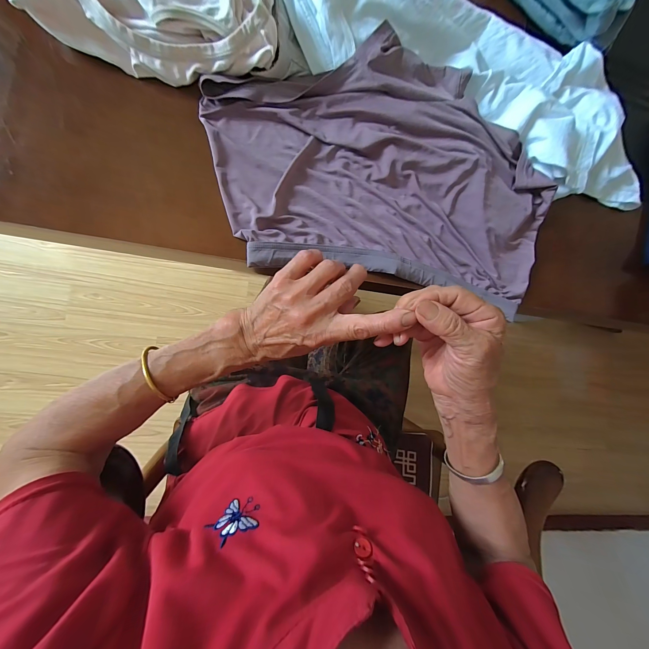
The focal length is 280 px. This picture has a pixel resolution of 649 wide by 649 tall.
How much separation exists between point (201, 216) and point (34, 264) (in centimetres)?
97.4

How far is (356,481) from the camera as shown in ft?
0.869

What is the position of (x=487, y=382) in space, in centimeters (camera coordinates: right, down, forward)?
(13.0, 4.6, 22.4)

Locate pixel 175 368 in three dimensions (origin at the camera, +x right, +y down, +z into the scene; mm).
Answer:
(-139, 41, 262)

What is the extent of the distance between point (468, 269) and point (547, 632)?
13.32 inches

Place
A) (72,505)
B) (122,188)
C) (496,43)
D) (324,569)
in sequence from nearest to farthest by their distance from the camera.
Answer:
(324,569) < (72,505) < (122,188) < (496,43)

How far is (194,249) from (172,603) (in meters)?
0.285

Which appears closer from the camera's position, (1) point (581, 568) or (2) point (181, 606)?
(2) point (181, 606)

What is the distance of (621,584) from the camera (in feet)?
4.267

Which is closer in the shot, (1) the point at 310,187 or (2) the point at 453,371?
(2) the point at 453,371

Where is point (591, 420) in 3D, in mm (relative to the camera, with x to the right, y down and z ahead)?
(1266, 457, 1333)

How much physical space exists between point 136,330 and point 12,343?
34.0 cm

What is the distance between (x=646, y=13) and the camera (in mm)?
535

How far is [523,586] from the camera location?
9.51 inches

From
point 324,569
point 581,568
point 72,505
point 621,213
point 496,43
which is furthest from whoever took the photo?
point 581,568

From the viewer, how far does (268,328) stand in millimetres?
257

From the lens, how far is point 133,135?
0.960 feet

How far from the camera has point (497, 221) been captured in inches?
14.08

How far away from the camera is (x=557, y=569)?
1482mm

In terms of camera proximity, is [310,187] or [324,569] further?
[310,187]

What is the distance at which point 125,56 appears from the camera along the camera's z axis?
0.279 metres

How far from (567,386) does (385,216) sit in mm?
1530

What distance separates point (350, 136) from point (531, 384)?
155.7 centimetres
